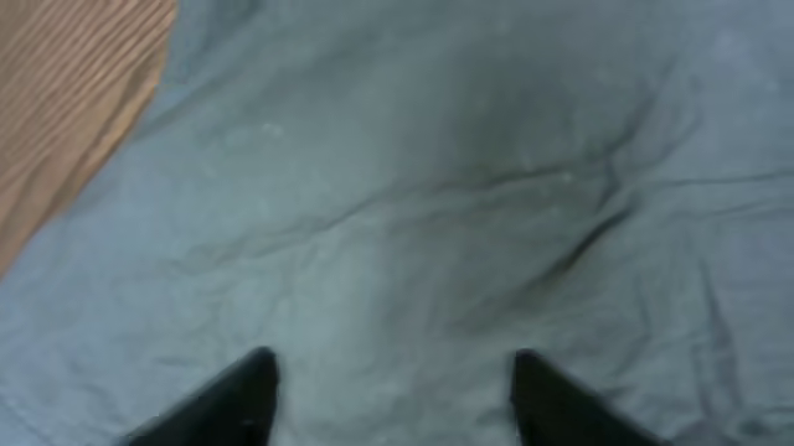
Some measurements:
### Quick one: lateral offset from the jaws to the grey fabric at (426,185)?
Maybe 1.4 cm right.

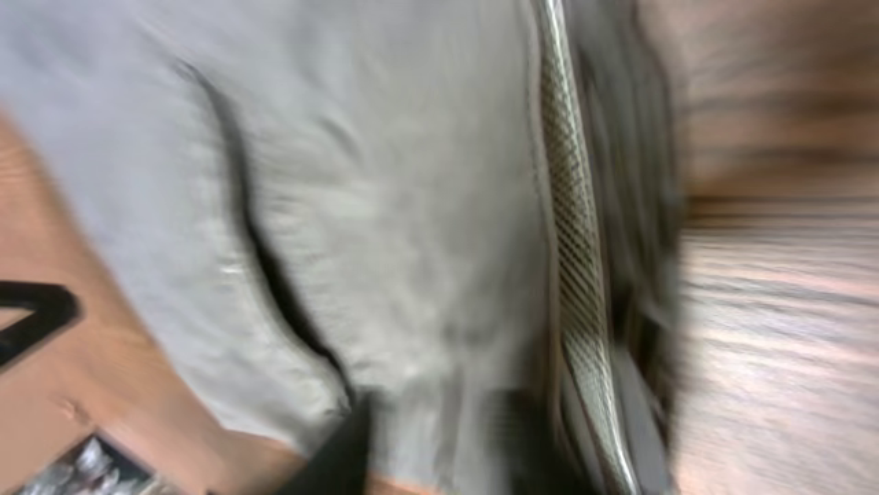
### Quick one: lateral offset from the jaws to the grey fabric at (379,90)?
Maybe 1.5 cm left.

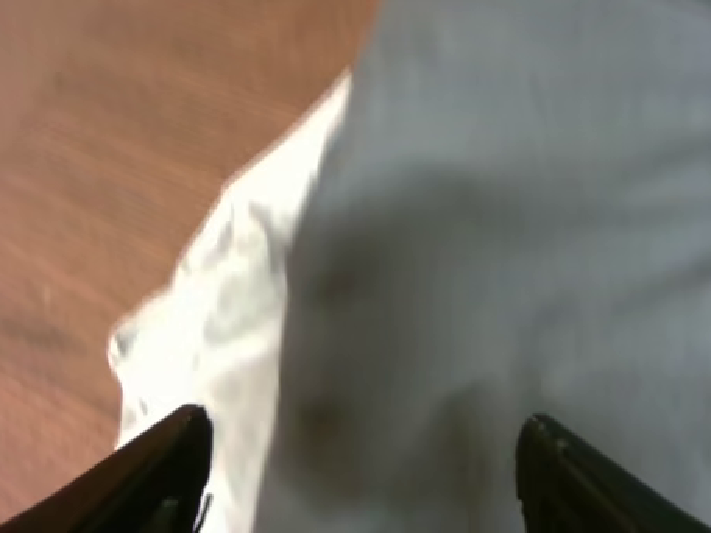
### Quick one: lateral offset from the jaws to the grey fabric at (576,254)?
Maybe 7.9 cm right.

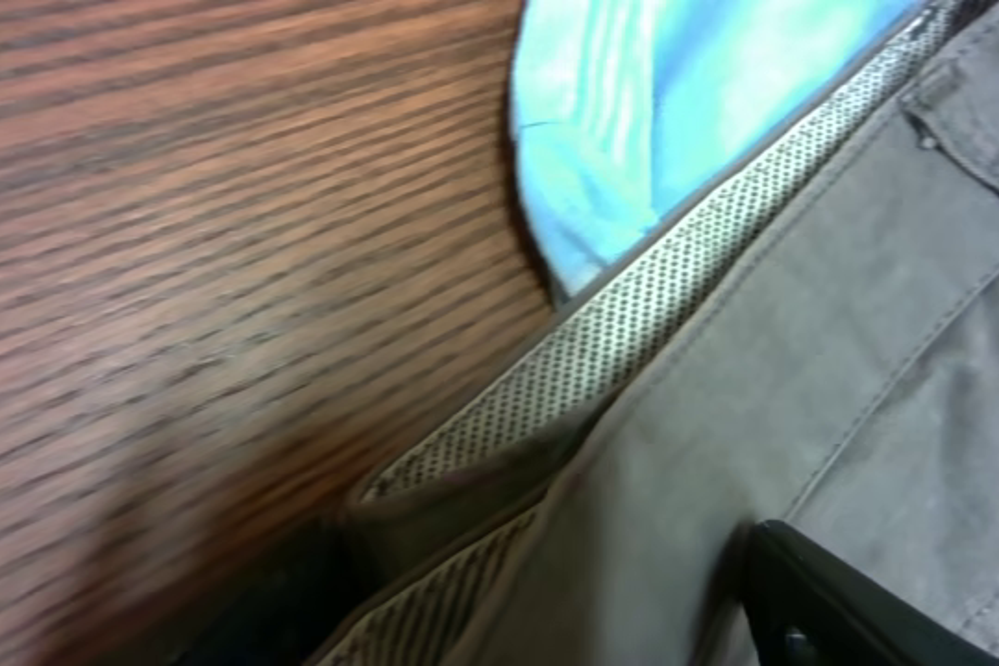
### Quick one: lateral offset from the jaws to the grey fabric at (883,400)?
Maybe 6.2 cm right.

